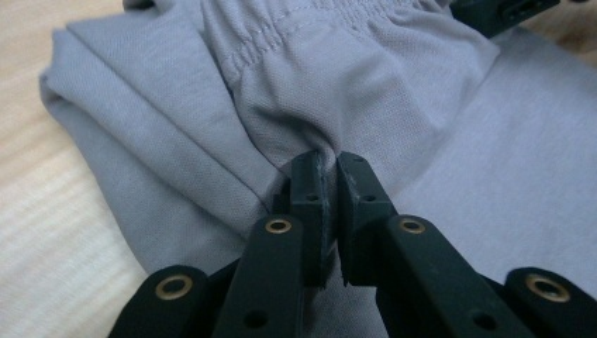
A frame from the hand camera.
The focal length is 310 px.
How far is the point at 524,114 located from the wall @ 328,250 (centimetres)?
no wall visible
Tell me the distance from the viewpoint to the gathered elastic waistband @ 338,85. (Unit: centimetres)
approximately 10.0 cm
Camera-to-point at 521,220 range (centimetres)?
approximately 10.5 cm
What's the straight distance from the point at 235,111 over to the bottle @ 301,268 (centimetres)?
not visible
